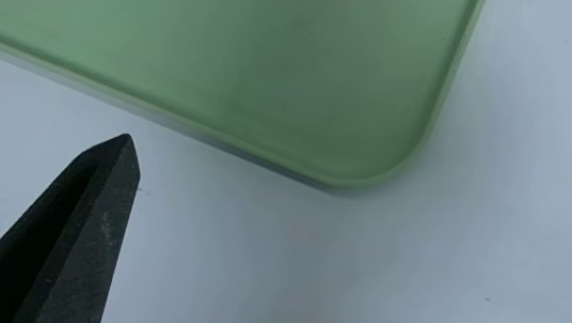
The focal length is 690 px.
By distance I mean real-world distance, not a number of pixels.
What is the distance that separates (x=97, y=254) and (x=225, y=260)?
19.7cm

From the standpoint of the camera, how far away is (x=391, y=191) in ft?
0.956

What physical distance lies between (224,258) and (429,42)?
5.03 inches

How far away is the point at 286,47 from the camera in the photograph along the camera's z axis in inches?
12.09

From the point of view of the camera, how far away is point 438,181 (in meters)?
0.289

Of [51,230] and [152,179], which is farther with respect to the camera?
[152,179]

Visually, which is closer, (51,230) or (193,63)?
(51,230)

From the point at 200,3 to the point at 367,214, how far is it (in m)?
0.120

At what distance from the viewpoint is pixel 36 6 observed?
0.329 metres

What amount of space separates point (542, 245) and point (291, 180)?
0.109m

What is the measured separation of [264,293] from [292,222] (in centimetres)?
3.2

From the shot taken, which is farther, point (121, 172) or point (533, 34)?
point (533, 34)

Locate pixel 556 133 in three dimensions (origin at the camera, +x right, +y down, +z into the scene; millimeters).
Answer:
(114, -12, 284)

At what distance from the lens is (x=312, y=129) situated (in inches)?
11.80

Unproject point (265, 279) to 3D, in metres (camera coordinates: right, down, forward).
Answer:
(-0.008, 0.050, 0.294)

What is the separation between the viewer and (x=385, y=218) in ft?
0.951

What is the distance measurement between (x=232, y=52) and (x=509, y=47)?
12.1 cm

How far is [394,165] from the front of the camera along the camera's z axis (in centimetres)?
29.2

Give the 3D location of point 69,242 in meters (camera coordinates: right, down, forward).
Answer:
(-0.028, 0.011, 0.092)

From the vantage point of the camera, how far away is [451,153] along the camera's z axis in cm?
29.0

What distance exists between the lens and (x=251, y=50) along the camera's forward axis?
0.310m
